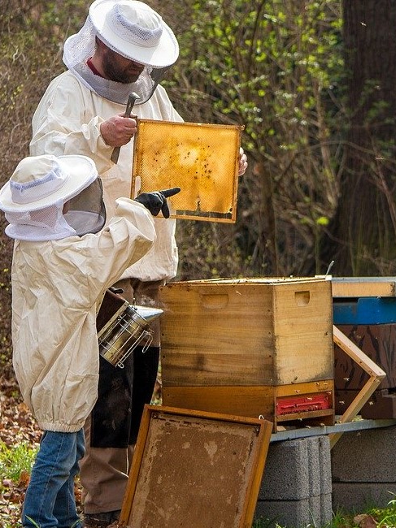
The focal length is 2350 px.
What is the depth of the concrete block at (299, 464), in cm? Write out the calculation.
Edges: (264, 468), (331, 468)
Physical size ~ 24.9 cm
Size in pixels = 331 - 264 = 67 px
Depth = focal length * physical size / size in pixels = 2350 * 24.9 / 67 = 873.4 cm
